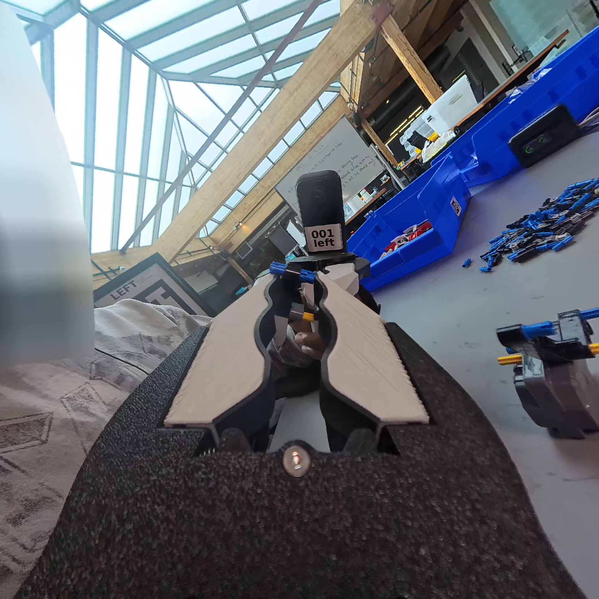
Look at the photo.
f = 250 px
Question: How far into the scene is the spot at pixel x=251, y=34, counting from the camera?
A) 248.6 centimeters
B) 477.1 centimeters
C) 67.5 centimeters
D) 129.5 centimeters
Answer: B

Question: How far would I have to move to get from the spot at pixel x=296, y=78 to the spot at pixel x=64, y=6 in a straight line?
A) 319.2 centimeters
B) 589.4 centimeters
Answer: A

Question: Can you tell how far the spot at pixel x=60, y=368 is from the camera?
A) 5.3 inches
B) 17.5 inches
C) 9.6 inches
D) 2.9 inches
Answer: C

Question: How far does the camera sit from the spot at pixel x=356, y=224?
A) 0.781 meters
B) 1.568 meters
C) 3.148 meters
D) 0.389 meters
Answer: C

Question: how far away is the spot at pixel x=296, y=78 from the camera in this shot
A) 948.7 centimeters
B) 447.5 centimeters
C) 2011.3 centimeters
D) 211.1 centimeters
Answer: B

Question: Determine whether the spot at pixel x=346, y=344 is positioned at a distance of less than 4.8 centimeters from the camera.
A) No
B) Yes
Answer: A

